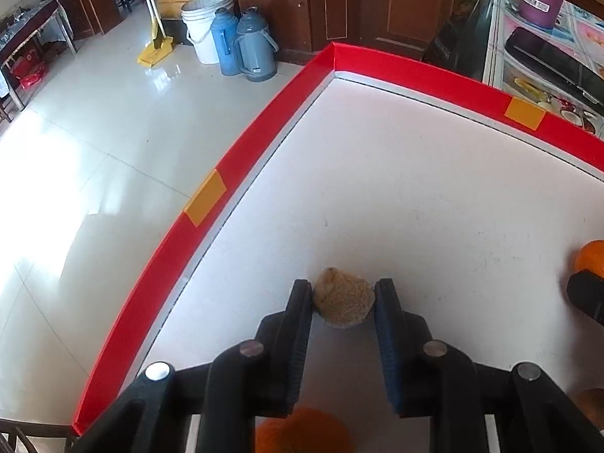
- Suppose the photo fades out column by column, beginning on the right. Is the white bucket at (x=206, y=25) gone before the middle of the picture?
= no
- Which side edge of the image, left or right, would the white bucket at (x=206, y=25) reach if pushed sideways along the longest route out?
= right
